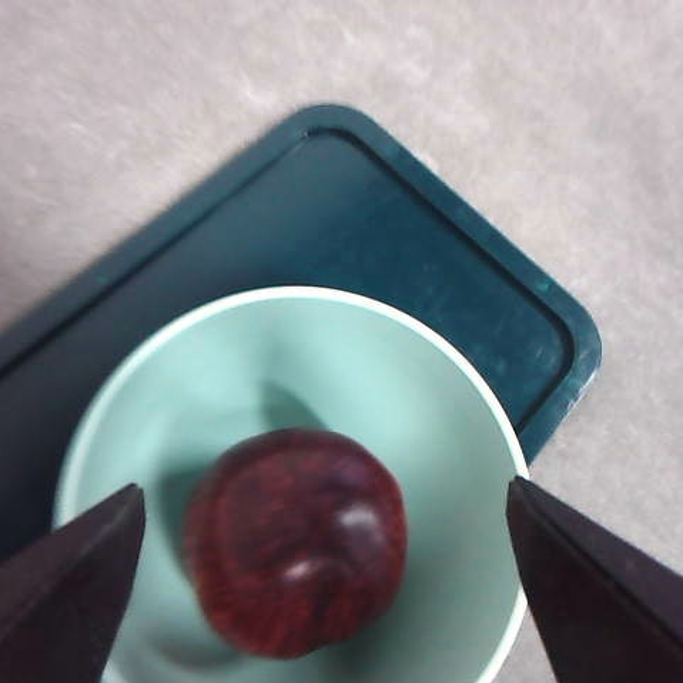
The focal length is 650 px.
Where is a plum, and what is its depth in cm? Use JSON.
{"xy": [297, 542], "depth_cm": 16.0}
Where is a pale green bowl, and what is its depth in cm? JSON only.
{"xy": [432, 371], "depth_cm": 19.5}
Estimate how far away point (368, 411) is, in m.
0.219
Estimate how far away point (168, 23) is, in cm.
28.4
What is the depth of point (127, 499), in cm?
11.4
